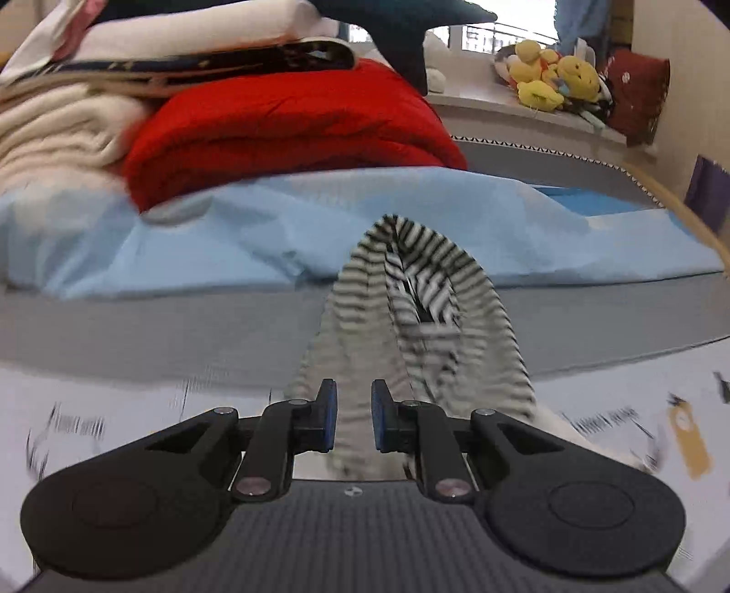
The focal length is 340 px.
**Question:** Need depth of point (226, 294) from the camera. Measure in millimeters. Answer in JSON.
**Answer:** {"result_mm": 451}

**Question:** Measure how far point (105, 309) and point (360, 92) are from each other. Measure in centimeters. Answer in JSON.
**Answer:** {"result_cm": 51.2}

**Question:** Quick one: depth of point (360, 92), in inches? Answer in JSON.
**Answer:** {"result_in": 16.8}

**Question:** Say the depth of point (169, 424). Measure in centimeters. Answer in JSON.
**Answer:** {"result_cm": 30.7}

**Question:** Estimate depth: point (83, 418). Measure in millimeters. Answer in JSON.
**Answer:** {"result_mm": 297}

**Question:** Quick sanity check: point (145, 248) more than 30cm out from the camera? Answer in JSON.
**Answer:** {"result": true}

